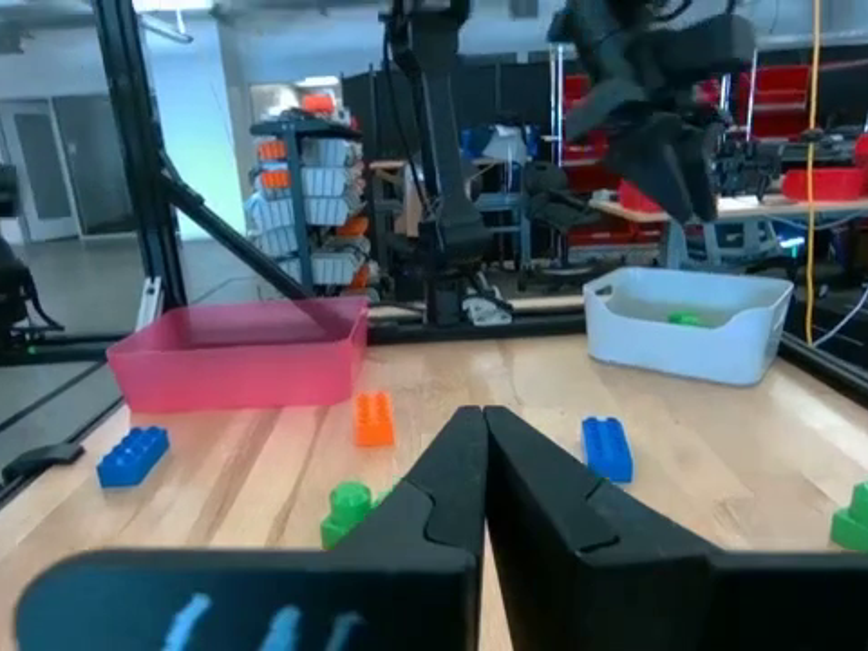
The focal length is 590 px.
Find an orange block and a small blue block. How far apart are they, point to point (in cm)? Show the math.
Orange block: at (375, 405), depth ≈ 53.2 cm
Small blue block: at (125, 463), depth ≈ 46.1 cm
Offset in the image plane ≈ 19.6 cm
Depth offset = 53.2 - 46.1 = 7.1 cm
Straight-line distance = √(offset in the image plane² + depth offset²) = √(19.6² + 7.1²) = 20.8 cm
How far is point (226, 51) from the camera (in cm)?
462.3
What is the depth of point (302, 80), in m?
4.703
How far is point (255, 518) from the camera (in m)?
0.412
